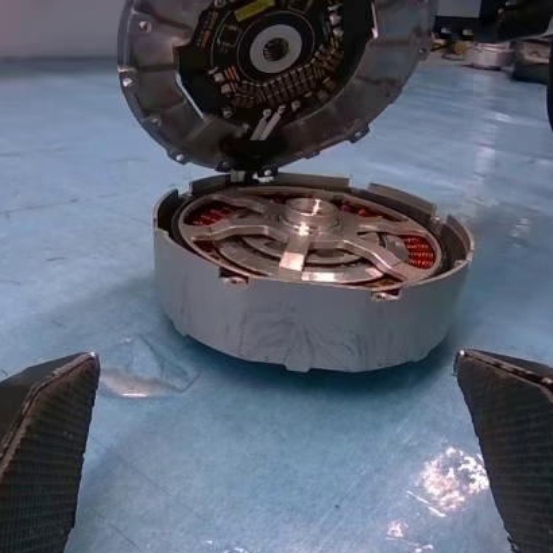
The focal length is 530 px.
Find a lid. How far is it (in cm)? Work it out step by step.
Position in the image: (250, 86)
Edge pixels: (122, 87), (402, 87)
Size in the image = 402 − 122 = 280 px
Actual size ≈ 8.2 cm
Distance from the camera = focal length × actual size / size in the image = 530 × 8.2 / 280 = 15.5 cm
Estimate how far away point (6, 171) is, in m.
0.267
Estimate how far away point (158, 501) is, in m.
0.105
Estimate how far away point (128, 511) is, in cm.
10.2
